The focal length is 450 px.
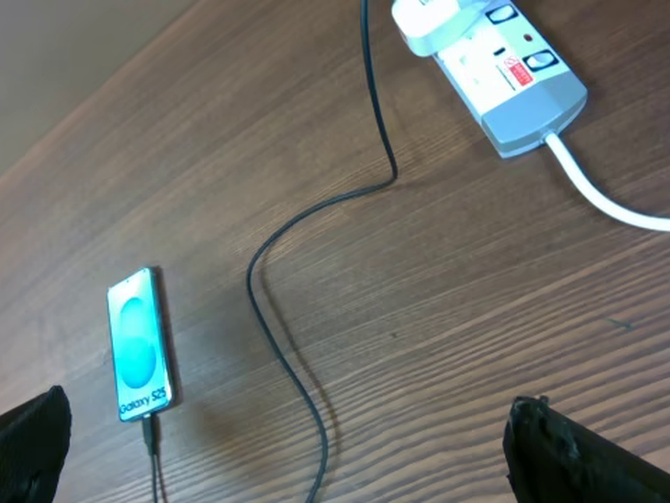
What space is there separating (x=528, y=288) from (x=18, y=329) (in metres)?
0.580

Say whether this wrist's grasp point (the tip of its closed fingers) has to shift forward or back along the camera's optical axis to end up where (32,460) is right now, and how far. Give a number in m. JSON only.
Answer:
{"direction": "back", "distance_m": 0.018}

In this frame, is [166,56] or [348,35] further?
[166,56]

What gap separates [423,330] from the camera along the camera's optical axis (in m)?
0.339

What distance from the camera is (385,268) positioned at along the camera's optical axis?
0.364 metres

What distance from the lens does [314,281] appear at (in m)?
0.386

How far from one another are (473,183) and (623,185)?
0.305ft

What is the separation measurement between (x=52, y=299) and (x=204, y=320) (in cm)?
24.7

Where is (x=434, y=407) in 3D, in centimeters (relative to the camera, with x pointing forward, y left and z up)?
(32.1, -6.8, -10.8)

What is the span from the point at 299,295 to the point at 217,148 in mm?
199

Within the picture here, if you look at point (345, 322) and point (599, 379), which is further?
point (345, 322)

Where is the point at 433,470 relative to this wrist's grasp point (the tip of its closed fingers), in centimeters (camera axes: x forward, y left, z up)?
(21.7, -7.5, -11.2)

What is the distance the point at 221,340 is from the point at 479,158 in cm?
26.7

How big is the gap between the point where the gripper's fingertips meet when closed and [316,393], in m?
0.275

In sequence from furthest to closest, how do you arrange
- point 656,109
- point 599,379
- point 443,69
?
point 443,69 → point 656,109 → point 599,379

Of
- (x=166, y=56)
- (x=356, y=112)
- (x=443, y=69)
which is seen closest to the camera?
(x=443, y=69)

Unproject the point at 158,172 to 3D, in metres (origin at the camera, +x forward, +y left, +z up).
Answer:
(0.507, 0.205, 0.091)

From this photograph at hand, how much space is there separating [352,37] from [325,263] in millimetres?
229

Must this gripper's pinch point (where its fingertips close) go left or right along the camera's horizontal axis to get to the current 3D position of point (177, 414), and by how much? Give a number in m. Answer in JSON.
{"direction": "left", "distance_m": 0.135}

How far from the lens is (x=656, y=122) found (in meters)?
0.318

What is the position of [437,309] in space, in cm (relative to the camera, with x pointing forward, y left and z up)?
(34.0, -7.4, -4.2)

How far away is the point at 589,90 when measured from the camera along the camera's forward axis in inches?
13.43

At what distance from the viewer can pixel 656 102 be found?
0.322 m

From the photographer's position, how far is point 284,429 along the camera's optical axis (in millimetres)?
360

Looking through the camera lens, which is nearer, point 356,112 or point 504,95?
point 504,95

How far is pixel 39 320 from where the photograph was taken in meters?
0.524

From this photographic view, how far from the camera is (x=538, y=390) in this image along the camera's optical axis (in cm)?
30.1
